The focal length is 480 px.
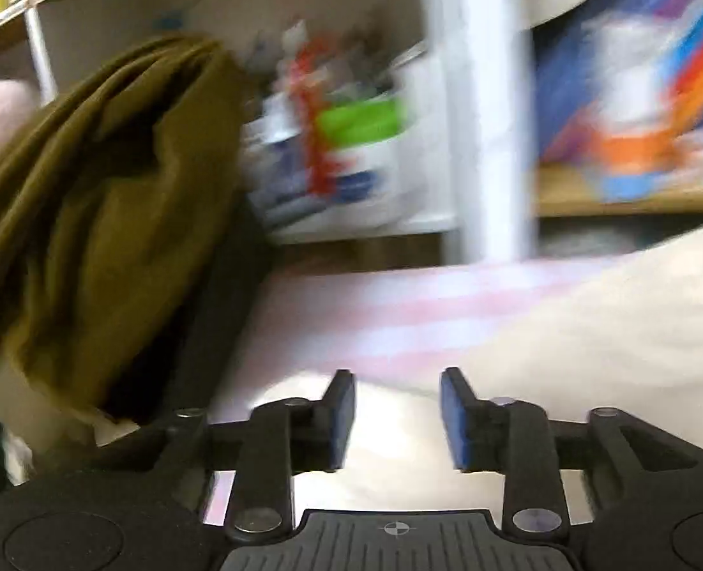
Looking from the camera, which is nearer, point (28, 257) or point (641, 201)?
point (28, 257)

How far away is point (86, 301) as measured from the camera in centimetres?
19.4

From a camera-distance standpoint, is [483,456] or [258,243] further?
[258,243]

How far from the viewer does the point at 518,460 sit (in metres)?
0.07

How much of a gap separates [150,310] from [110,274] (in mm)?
26

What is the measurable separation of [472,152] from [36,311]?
0.31 metres

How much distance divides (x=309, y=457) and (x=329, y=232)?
1.142 feet

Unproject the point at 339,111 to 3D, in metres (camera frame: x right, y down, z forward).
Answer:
(-0.012, -0.141, 0.371)

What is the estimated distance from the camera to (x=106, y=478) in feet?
0.22

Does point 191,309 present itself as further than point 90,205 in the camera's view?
Yes

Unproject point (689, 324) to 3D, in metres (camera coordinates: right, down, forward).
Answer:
(0.220, 0.029, 0.254)

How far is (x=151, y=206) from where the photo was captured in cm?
20.9

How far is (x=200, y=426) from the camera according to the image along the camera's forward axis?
0.09 meters

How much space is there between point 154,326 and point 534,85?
354 millimetres

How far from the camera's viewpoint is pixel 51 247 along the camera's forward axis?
0.19 metres

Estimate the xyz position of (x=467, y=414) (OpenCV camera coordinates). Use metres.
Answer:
(0.025, 0.028, 0.099)

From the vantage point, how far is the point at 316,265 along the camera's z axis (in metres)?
0.40

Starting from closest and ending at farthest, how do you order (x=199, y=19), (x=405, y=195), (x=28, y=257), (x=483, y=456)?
(x=483, y=456)
(x=28, y=257)
(x=405, y=195)
(x=199, y=19)

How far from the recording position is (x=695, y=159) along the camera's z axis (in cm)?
32.4

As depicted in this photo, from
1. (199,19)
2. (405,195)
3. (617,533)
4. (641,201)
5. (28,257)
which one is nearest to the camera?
(617,533)

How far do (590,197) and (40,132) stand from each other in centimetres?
37.9

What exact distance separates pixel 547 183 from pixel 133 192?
0.30 metres

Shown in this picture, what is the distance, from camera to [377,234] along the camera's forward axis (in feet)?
1.40
